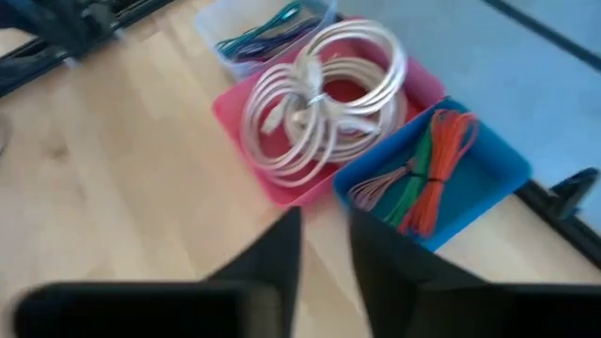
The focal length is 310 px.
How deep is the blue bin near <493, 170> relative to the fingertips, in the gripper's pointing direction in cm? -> 24.7
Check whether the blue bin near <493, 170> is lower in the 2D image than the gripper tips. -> no
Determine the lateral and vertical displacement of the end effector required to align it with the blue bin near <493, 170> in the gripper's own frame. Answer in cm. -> right 22.3, then down 7.5
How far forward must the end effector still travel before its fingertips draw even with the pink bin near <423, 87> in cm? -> 32.4
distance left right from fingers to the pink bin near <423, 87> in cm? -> right 15.4
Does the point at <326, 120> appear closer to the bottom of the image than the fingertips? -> no
